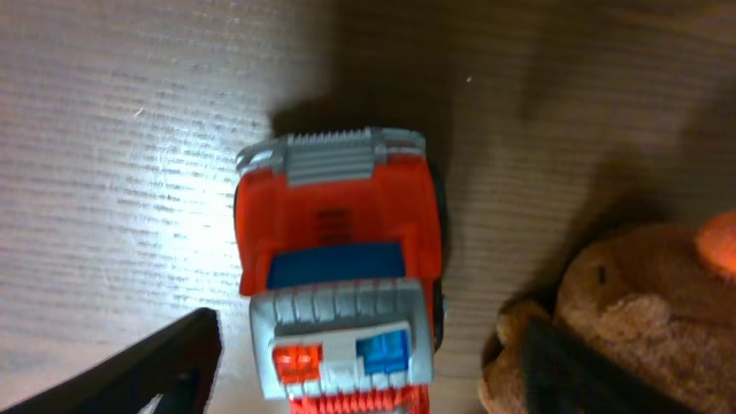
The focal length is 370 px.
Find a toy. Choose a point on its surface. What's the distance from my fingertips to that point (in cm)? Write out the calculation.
Where the fingertips would meet: at (363, 342), depth ≈ 9.5 cm
Toy: at (340, 205), depth ≈ 9.5 cm
Ahead = object depth - fingertip depth = 9.5 - 9.5 = 0.0 cm
Right of the fingertips ≈ -0.6 cm
Down from the fingertips ≈ -3.5 cm
Straight-line distance = √(ahead² + right² + down²) = √(0.0² + (-0.6)² + (-3.5)²) = 3.6 cm
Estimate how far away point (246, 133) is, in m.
0.127
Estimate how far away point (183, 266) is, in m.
0.150
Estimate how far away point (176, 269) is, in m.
0.151
